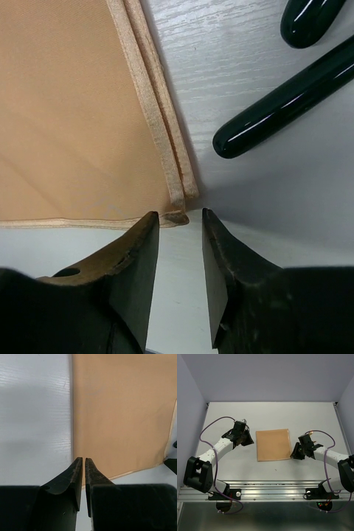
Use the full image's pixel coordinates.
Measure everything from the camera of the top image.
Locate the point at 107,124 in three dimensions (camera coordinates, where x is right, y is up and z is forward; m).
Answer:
(-0.035, 0.027, 0.150)

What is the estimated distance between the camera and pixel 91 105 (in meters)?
0.150

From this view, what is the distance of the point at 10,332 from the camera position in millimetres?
34

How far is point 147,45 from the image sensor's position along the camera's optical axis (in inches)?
4.77

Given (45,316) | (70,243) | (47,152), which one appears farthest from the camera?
(70,243)

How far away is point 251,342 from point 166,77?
10.7cm

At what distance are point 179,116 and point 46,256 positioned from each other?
203 mm

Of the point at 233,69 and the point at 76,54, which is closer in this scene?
the point at 233,69

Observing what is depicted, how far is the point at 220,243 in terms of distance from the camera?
0.320 ft

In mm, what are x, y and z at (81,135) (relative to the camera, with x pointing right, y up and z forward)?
(-53, 23, 163)

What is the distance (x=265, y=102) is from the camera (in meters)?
0.105

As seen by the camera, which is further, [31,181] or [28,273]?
[28,273]

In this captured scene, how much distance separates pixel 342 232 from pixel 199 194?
0.067 metres

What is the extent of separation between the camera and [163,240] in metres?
0.180

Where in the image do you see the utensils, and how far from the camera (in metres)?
(314, 85), 0.094 metres

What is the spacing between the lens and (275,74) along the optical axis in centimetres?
10.6

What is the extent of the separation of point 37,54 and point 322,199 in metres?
0.153

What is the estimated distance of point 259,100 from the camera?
108mm
